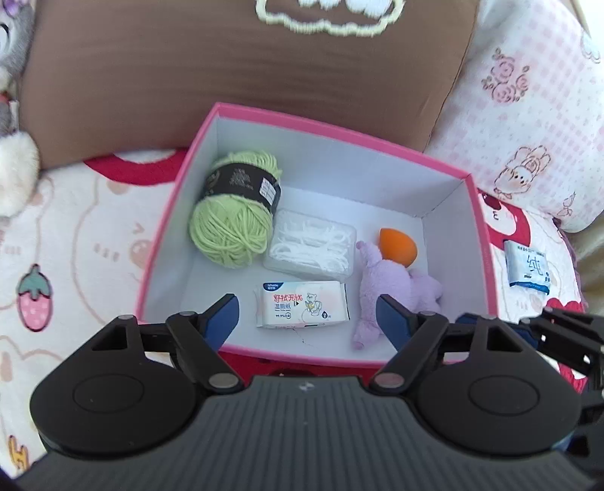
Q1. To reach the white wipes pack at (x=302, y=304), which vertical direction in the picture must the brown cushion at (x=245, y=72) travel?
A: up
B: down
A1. B: down

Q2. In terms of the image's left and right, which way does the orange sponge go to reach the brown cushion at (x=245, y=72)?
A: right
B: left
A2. B: left

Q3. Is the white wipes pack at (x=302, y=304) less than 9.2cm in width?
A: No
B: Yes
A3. B: Yes

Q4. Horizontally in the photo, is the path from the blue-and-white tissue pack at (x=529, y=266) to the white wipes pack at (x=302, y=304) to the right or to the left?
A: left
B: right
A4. A: left

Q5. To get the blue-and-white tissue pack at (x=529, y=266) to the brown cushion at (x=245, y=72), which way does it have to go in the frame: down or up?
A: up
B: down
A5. A: up

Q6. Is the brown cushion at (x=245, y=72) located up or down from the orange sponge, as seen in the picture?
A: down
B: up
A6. B: up

